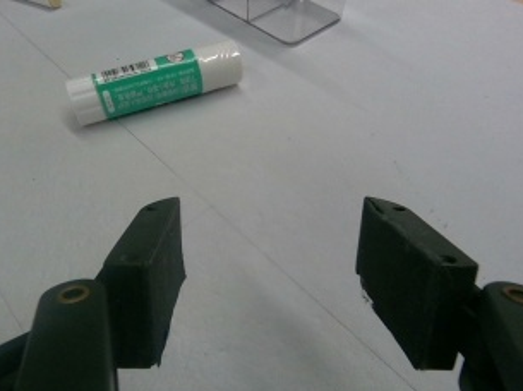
Question: Quick check: width of the glue stick at pixel <153, 81> (inches)? Tell me briefly.
Answer: The glue stick at pixel <153, 81> measures 0.9 inches across.

Question: Distance of the glue stick at pixel <153, 81> from the lens (inches)? Tell me briefly.
Answer: The glue stick at pixel <153, 81> has a depth from the camera of 7.9 inches.

Question: Length of the glue stick at pixel <153, 81> (inches)? Tell me briefly.
Answer: The real-world length of the glue stick at pixel <153, 81> comes to approximately 3.8 inches.

